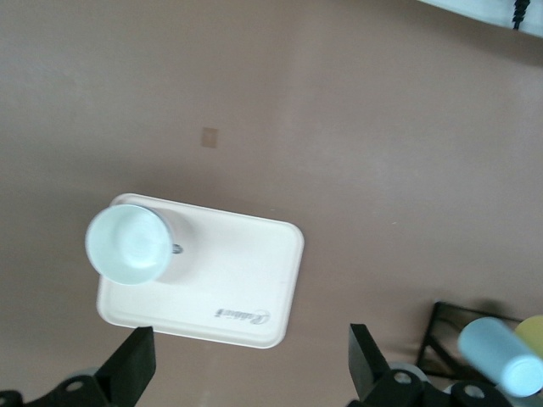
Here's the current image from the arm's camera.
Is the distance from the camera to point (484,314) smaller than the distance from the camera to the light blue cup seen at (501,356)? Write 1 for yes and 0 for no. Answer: 0
